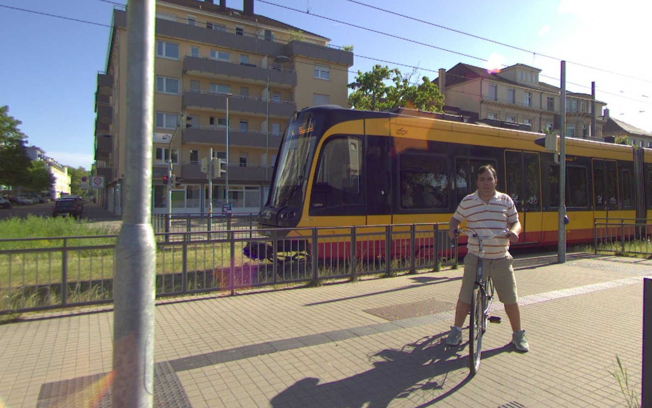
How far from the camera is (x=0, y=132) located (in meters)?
60.1

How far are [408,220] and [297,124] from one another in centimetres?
281

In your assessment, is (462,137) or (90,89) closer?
(462,137)

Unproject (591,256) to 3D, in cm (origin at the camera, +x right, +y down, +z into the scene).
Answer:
(605, 116, 946)

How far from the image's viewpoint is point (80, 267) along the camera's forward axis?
334 inches

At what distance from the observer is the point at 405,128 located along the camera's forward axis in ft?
30.2

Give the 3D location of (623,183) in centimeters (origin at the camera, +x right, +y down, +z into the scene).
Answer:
(1003, -67, 1390)

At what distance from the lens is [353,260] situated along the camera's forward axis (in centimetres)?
789

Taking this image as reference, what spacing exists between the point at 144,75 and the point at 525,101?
63.5 m

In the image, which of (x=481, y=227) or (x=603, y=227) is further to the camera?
(x=603, y=227)

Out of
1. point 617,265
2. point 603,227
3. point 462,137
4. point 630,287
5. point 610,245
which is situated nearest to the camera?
point 630,287

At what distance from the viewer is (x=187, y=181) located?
3633 centimetres

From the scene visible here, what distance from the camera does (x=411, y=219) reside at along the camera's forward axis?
8336 mm

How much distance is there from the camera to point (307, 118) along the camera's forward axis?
8.16 metres

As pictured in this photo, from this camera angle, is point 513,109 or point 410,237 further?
point 513,109

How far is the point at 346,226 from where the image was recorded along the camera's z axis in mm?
8467

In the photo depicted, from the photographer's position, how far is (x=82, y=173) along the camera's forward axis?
109 feet

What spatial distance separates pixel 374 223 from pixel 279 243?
81.1 inches

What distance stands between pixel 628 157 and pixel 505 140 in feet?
21.7

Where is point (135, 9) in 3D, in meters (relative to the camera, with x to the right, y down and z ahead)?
(-0.81, -0.79, 1.81)

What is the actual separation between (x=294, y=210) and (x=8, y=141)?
67.7 m

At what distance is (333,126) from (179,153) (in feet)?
97.0

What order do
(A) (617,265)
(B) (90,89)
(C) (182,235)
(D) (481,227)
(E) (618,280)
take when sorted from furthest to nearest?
(B) (90,89)
(C) (182,235)
(A) (617,265)
(E) (618,280)
(D) (481,227)
